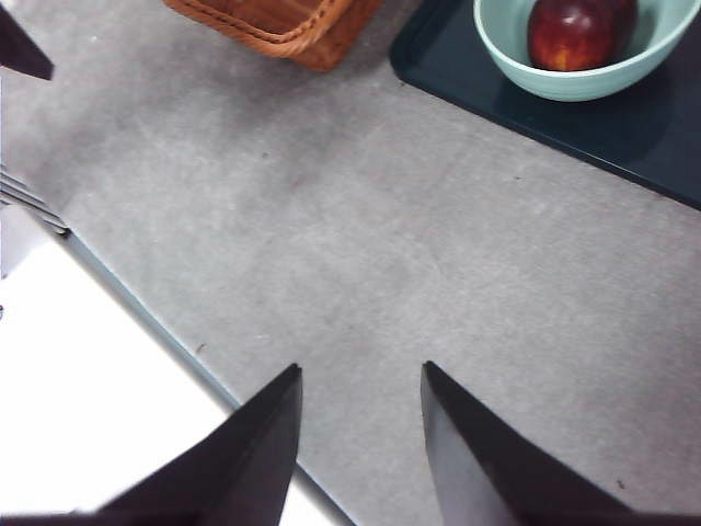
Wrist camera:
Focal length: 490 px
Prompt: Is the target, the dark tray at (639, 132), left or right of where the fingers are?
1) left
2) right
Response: 2

